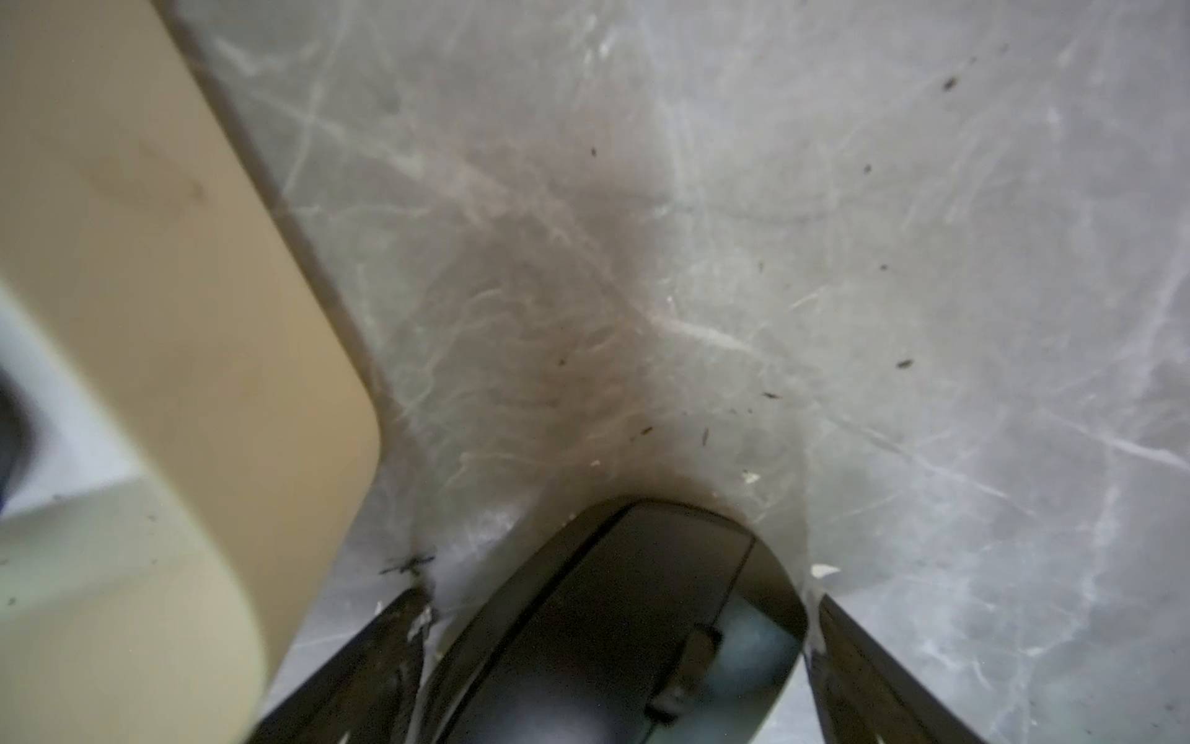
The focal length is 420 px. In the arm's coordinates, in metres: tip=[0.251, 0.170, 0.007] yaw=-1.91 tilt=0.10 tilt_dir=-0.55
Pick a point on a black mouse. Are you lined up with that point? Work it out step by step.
Black mouse: at (638, 639)
Spot straight below the gripper: (601, 591)
Gap right in the picture ≈ 0.006 m
Gap up in the picture ≈ 0.014 m, ignoring height (the point only appears below the landing spot because of the viewpoint)
Picture right, in the arm's axes = (cos(yaw), sin(yaw)) = (cos(-1.91), sin(-1.91)) = (-0.333, -0.943)
Picture up, in the arm's axes = (-sin(yaw), cos(yaw)) = (0.943, -0.333)
Move = gap right · picture right + gap up · picture up = 0.006 · (-0.333, -0.943) + 0.014 · (0.943, -0.333) = (0.011, -0.010) m
Target = tip + move = (0.251, 0.170) + (0.011, -0.010) = (0.262, 0.160) m
Distance to move = √(0.011² + (-0.010)²) = 0.015 m
Lined up (within 0.02 m)? 0.015 < 0.02, so yes
